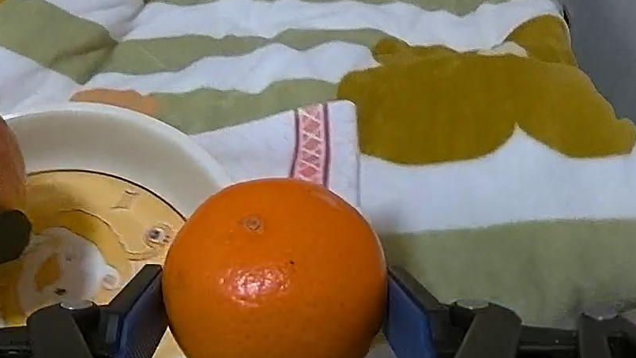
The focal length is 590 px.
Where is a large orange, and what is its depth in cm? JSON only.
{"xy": [272, 287], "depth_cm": 11.3}
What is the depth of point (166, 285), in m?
0.127
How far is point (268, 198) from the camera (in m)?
0.127
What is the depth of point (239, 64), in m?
0.526
